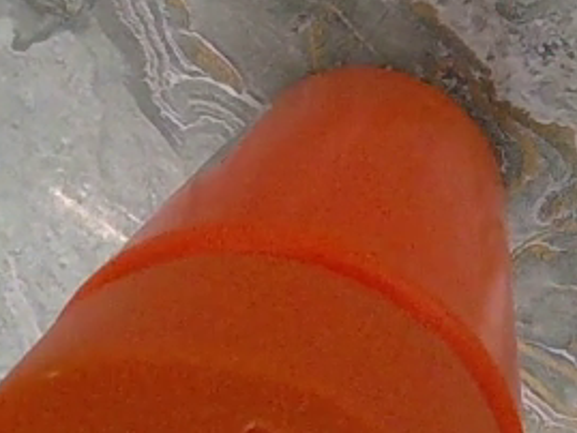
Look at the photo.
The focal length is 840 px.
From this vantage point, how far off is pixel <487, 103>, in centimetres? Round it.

16 cm

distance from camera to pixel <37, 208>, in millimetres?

187 mm

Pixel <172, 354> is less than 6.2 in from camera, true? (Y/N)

Y

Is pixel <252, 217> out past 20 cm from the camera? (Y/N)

N

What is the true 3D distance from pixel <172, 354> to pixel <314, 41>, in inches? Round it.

4 in

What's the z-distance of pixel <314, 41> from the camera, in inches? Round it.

6 in

